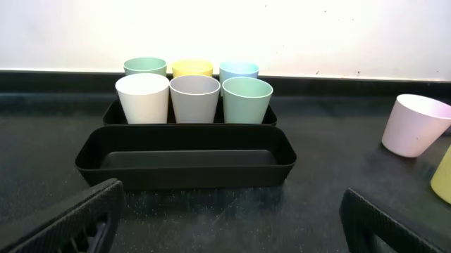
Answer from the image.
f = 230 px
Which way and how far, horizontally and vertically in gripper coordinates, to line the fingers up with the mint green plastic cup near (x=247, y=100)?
right: 0.023 m, down: 0.036 m

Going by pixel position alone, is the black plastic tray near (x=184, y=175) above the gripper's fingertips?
yes

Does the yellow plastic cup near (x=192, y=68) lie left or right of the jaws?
left

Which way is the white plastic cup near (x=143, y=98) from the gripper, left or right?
left

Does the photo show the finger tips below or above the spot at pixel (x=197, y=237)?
above

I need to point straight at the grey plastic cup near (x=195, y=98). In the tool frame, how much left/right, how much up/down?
left: 0.050 m, down: 0.034 m

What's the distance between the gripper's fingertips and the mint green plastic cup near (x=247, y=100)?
approximately 0.241 m

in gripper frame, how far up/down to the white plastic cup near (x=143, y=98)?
down: 0.031 m

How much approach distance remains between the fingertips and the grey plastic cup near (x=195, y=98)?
approximately 0.233 m

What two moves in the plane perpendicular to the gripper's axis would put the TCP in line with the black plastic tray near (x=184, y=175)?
left: 0.050 m, down: 0.092 m

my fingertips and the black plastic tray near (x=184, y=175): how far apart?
approximately 0.171 m

